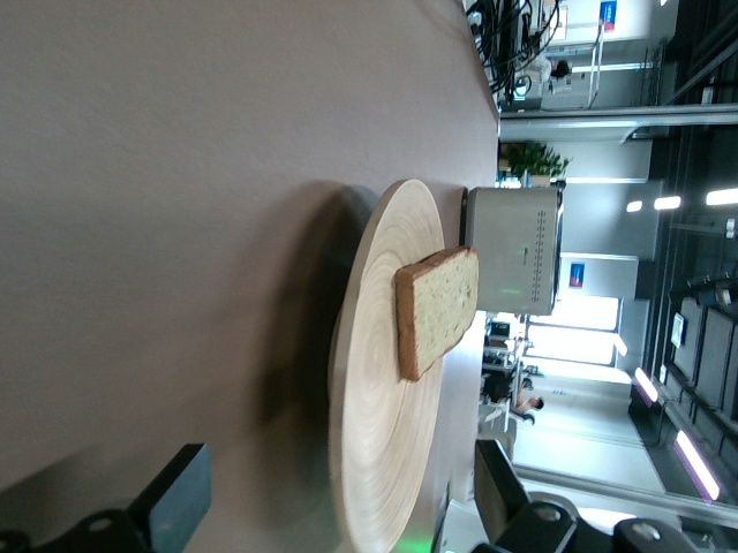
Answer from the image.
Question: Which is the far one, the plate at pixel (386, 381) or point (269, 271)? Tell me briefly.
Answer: the plate at pixel (386, 381)

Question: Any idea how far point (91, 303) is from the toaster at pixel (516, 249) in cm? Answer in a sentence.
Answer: The distance is about 78 cm.

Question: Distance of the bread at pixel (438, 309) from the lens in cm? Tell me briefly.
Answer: 44 cm, roughly.

